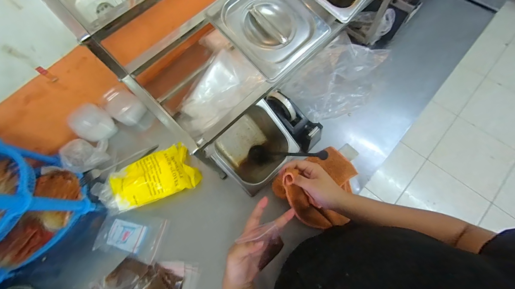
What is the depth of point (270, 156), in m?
0.501
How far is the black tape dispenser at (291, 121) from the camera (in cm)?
54.6
